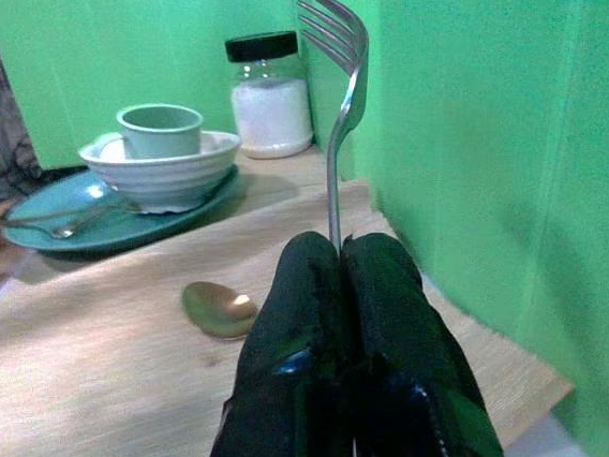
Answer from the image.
Question: What is the Euclidean distance between the bowl near x=163, y=170 and the cup near x=160, y=130 in inches?
Answer: 1.8

Question: Which is farther away in this picture, the cup near x=160, y=130 or the jar near x=270, y=93?
Answer: jar

Question: Work out how much farther the bowl near x=163, y=170 lies from the camera than the spoon near x=218, y=310 does. In inches, please.
Answer: 3.8

Question: Where along the depth axis is the surface at x=592, y=321, counting from the camera in inches?
Answer: 6.0

Question: Can you tell if the surface at x=350, y=325 is closer to the camera than the surface at x=492, y=35? Yes or no?
Answer: yes

Question: How far away from the viewer does the surface at x=144, y=260 sit in inches?
Answer: 13.1

